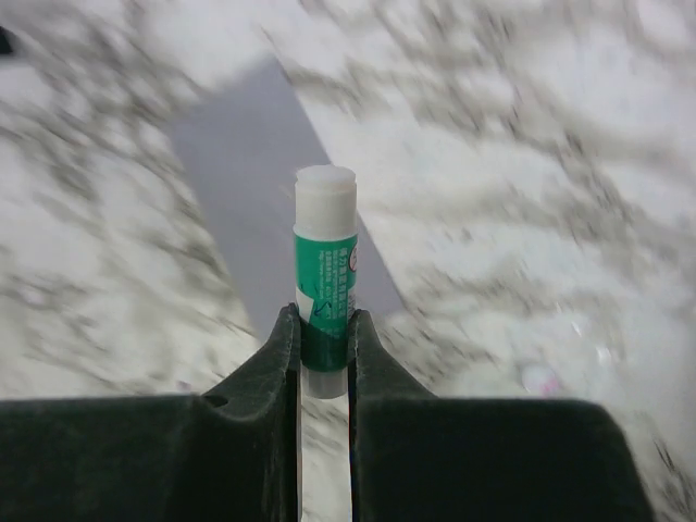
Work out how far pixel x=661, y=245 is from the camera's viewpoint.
~263 mm.
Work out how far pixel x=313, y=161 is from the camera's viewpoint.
~318 mm.
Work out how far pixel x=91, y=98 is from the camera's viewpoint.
~371 mm.
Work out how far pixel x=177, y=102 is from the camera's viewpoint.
~350 mm.
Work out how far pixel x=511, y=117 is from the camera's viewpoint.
~288 mm.
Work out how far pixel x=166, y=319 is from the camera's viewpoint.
~343 mm.
